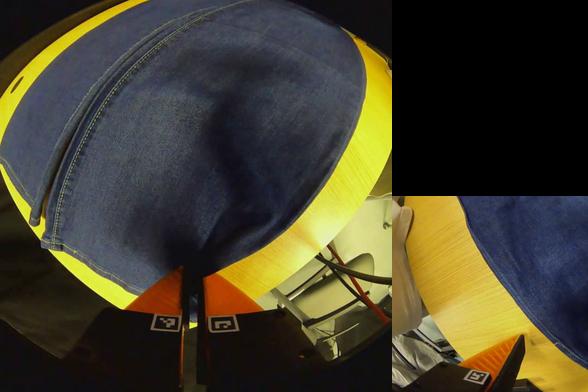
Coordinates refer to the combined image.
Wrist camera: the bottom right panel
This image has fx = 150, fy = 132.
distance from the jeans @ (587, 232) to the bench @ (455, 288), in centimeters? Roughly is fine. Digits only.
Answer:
13
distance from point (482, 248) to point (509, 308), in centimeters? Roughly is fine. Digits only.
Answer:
6
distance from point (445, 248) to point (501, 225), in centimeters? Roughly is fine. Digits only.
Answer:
6
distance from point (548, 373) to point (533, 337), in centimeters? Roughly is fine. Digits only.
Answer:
7
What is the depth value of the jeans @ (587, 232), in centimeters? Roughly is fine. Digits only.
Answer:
9
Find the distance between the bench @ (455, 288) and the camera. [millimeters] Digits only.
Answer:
149
